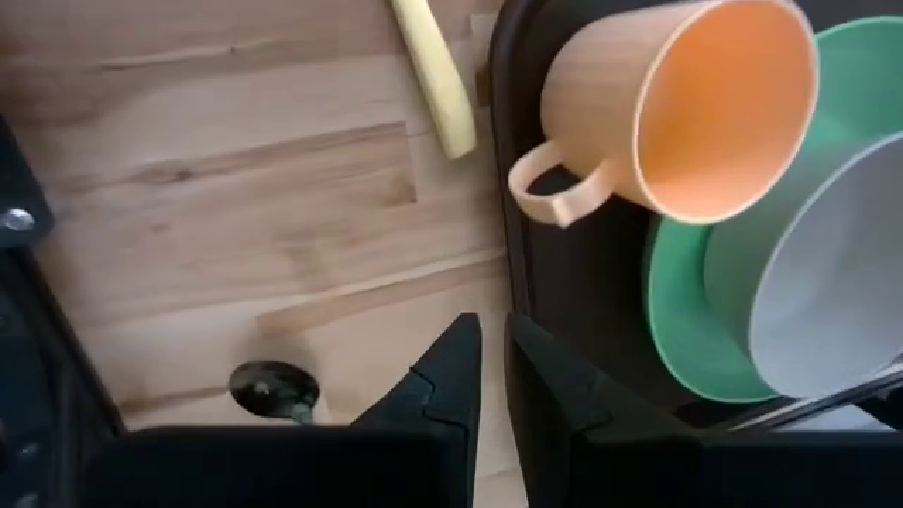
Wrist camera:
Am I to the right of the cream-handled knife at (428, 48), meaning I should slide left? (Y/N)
Y.
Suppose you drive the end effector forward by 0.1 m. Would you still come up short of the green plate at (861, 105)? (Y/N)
Y.
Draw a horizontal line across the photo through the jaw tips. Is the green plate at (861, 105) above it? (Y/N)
Y.
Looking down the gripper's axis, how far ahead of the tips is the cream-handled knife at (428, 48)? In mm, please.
About 136 mm.
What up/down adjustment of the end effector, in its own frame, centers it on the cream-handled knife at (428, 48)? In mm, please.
75 mm up.
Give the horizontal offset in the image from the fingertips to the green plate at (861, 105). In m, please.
0.256 m right.
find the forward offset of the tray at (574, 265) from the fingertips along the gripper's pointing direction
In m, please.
About 0.176 m.
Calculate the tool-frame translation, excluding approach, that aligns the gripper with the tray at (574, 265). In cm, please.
6.6 cm right, 4.8 cm down.
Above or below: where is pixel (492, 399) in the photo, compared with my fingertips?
Below.
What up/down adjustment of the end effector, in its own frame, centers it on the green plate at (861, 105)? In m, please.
0.049 m up.
